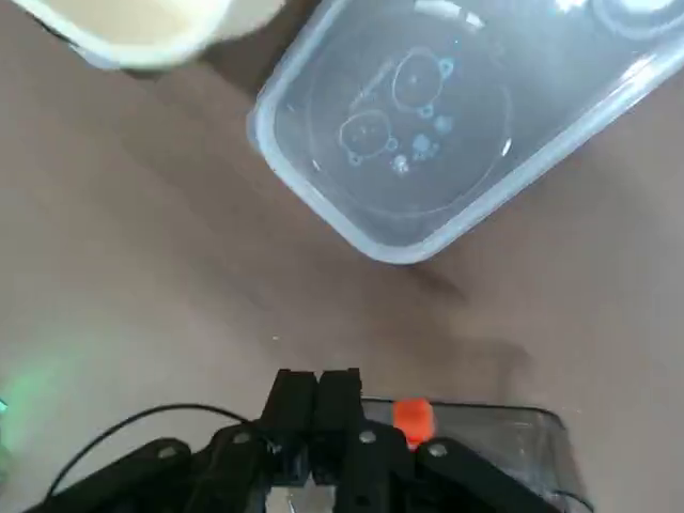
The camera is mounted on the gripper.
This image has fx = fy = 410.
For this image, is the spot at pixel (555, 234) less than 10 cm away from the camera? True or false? false
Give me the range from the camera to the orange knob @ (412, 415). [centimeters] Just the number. 17.1
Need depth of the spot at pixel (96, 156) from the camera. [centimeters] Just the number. 23.4
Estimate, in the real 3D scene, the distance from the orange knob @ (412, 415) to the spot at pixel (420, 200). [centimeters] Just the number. 9.9
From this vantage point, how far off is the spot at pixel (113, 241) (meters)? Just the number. 0.264
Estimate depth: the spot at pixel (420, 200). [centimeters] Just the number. 20.1
